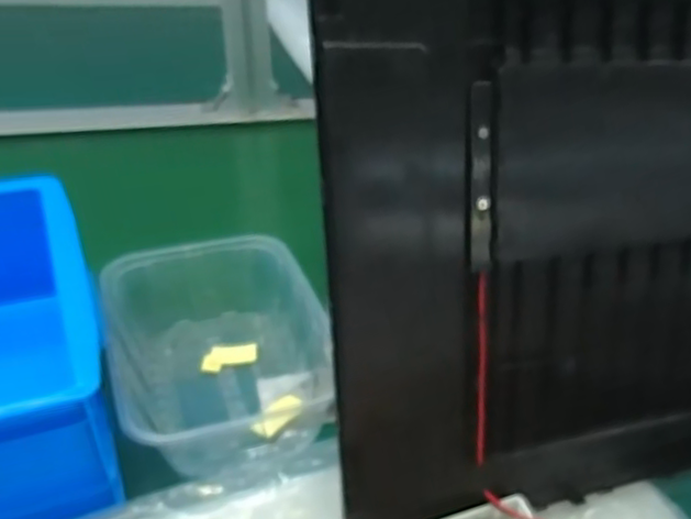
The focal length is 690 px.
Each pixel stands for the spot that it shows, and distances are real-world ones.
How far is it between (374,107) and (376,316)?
79 millimetres

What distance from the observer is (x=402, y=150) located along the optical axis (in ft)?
0.876

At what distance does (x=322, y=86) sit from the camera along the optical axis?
25.5cm

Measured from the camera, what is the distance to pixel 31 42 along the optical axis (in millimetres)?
1508

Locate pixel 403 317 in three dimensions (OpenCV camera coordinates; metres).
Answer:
(0.025, 0.024, 0.278)

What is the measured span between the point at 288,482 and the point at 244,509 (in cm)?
2.4

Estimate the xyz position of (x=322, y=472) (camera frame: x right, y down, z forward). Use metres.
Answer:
(-0.010, 0.106, 0.333)

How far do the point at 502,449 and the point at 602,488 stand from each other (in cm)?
7.8

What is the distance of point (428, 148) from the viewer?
0.269m

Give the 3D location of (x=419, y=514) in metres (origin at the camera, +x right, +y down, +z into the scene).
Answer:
(0.035, 0.119, 0.307)

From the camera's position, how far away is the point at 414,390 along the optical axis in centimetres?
28.7

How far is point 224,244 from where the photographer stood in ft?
1.523

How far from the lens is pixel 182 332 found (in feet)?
1.510

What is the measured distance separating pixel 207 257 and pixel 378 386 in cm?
20.9

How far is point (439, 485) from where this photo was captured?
0.304 m

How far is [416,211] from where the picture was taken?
273 mm
